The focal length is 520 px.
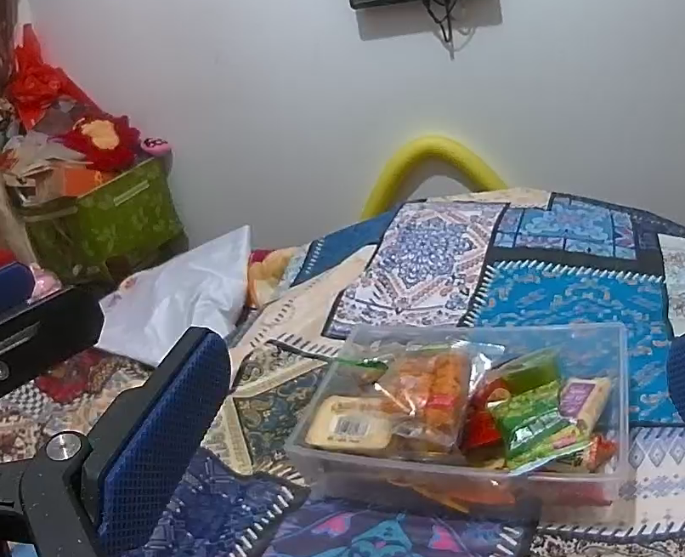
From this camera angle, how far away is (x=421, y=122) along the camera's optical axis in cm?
148.9

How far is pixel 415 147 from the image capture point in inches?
59.29

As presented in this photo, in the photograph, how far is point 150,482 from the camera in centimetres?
8.9

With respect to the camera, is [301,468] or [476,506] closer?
[476,506]

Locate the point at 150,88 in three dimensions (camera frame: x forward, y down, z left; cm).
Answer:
(176.7, -65.8, 73.6)

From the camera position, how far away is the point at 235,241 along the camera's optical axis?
1170 mm

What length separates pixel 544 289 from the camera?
0.592 metres

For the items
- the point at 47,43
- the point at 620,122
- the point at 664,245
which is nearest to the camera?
the point at 664,245

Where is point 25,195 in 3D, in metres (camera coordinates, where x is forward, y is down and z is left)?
(1.602, -0.233, 1.134)

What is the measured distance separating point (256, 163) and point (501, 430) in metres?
1.542

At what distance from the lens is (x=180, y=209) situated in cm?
198.7

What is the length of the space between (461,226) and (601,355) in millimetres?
348

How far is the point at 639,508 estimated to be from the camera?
32.2 centimetres

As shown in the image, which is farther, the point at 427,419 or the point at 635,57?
the point at 635,57

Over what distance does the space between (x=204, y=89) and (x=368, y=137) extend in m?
0.612

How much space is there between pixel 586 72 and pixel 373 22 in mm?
630

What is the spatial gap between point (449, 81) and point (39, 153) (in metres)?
1.396

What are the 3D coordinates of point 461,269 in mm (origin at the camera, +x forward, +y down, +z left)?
(659, -10, -150)

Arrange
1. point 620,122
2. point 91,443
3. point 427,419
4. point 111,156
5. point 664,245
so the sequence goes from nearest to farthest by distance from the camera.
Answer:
1. point 91,443
2. point 427,419
3. point 664,245
4. point 620,122
5. point 111,156

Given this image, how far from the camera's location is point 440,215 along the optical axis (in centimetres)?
76.1

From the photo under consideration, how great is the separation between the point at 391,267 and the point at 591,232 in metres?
0.279

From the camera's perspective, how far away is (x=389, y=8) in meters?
1.346

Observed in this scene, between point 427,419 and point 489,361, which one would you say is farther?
point 489,361
